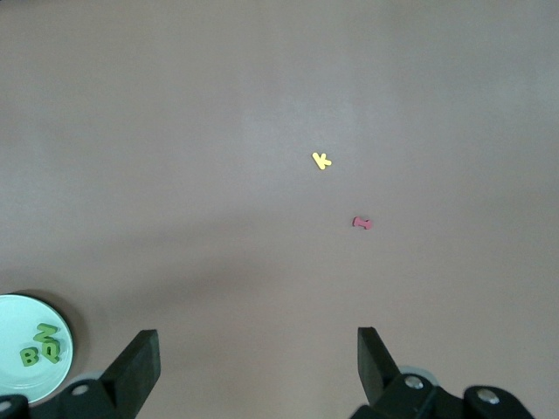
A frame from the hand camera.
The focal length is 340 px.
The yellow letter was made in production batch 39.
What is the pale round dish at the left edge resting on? The plain greyish surface
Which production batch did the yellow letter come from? Batch 39
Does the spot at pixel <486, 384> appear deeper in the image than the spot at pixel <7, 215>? Yes.
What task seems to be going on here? The robot seems to be sorting small letters, perhaps gathering the green ones in the round dish.
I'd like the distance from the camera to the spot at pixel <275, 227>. Approx. 61 cm.
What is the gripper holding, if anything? Nothing
